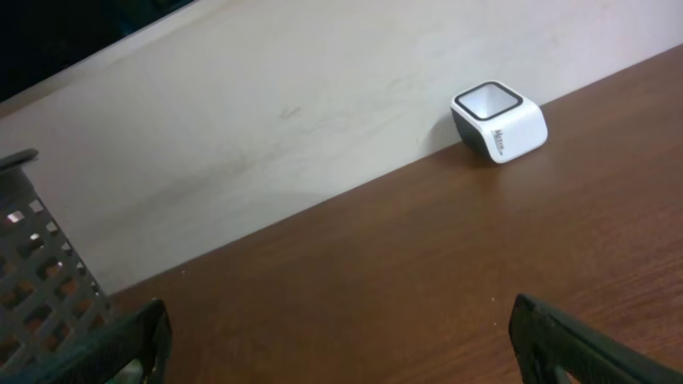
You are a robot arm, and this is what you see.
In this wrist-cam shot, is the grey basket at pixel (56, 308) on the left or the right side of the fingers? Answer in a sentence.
The grey basket at pixel (56, 308) lies to the gripper's left.

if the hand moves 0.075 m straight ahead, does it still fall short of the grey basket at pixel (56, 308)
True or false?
true

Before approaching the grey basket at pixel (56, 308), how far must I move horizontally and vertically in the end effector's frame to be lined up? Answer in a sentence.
To center the grey basket at pixel (56, 308) on the tool axis, the gripper moves 0.236 m left and 0.138 m down.

